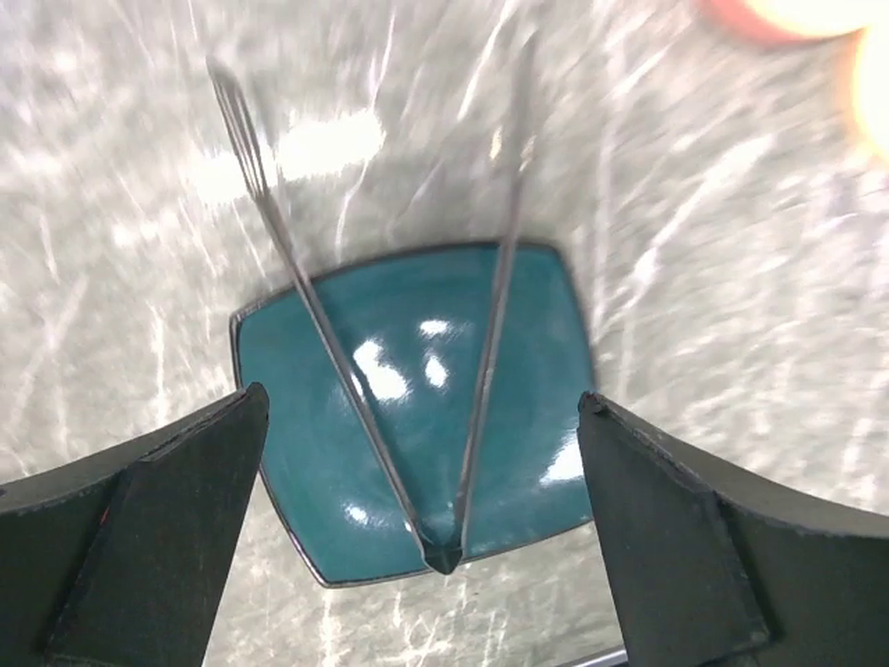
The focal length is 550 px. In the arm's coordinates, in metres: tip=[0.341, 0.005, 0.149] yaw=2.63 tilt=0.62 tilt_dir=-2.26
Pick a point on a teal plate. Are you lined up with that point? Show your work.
Teal plate: pixel (409, 313)
Going straight down, the gripper lands at: (402, 302)
Offset right in the image ~ 0.003 m
Offset up in the image ~ -0.006 m
Image right, in the arm's axes = (cos(yaw), sin(yaw)) = (cos(2.63), sin(2.63)) = (-0.872, 0.490)
Image up, in the arm's axes = (-sin(yaw), cos(yaw)) = (-0.490, -0.872)
Move = offset right * image right + offset up * image up = 0.003 * (-0.872, 0.490) + (-0.006) * (-0.490, -0.872) = (0.000, 0.007) m
New position = tip + move = (0.341, 0.005) + (0.000, 0.007) = (0.341, 0.012) m
Length of the move = sqrt(0.000**2 + 0.007**2) = 0.007 m
Lined up (within 0.02 m)? 0.007 < 0.02, so yes
